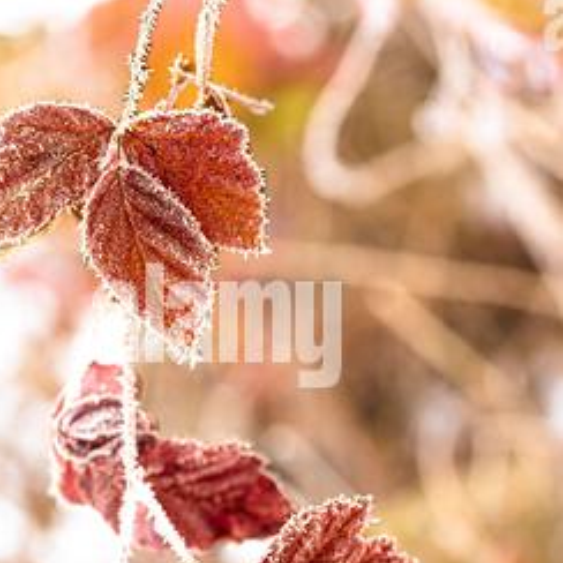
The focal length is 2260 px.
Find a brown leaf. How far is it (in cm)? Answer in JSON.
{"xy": [167, 467], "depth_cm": 57.0}
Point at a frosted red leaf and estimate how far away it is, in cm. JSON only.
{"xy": [130, 201], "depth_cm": 49.9}
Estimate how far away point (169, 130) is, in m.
0.50
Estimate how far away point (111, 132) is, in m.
0.50
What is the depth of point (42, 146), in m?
0.50
